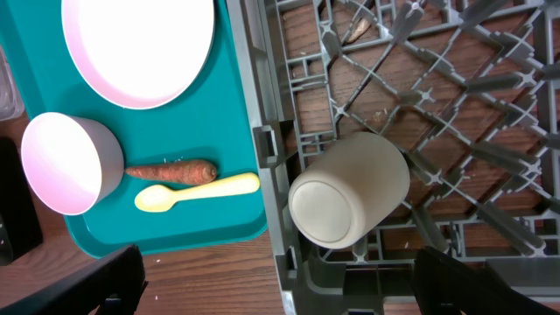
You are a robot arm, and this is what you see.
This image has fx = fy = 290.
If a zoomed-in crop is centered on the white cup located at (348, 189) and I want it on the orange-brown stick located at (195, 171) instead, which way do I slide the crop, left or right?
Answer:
left
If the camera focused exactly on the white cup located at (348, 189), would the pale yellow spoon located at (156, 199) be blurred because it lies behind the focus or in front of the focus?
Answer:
behind the focus
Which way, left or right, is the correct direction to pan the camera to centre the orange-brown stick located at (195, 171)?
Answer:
left
